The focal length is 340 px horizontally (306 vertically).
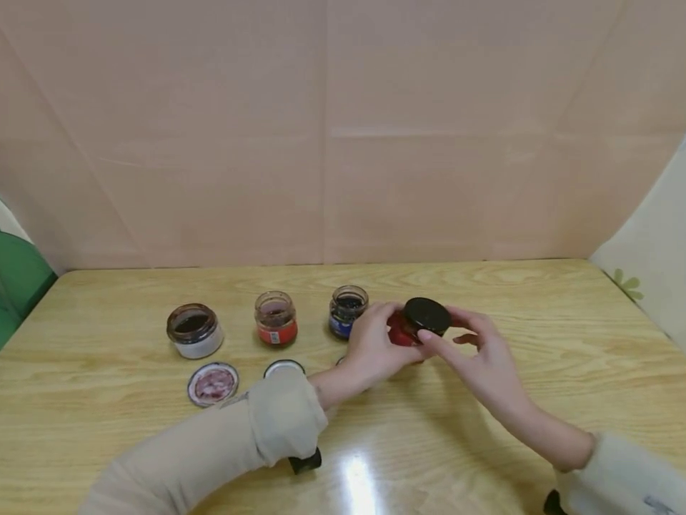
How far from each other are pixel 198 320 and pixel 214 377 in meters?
0.094

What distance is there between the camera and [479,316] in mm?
392

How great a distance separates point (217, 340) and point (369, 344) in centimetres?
24.2

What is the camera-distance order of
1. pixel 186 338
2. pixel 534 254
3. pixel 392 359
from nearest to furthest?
pixel 392 359 → pixel 186 338 → pixel 534 254

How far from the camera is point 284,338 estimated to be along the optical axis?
0.470 metres

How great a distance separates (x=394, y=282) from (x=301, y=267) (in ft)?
0.568

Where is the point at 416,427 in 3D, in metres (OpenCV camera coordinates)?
(0.089, 0.231, 0.420)

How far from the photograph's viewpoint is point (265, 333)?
46.0 centimetres

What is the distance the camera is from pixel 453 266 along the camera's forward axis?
655 millimetres

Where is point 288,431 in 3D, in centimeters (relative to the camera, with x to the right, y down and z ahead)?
(-4.9, 17.2, 29.8)

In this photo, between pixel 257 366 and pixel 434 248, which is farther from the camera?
pixel 434 248

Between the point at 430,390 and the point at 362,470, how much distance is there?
137 millimetres

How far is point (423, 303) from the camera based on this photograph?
16.50 inches

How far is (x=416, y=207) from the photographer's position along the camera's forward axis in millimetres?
552

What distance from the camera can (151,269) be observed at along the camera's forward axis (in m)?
0.607

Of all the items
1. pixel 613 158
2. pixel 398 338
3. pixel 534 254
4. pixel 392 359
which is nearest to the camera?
pixel 392 359

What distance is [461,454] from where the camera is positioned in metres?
0.399

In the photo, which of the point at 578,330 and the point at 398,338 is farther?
the point at 578,330

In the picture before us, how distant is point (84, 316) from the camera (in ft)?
1.711

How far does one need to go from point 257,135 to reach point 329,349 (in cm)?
34.4

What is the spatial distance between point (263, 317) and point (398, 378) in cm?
20.6

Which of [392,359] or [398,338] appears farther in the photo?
[398,338]

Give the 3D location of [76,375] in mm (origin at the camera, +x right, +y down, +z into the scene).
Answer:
(-361, 178, 439)
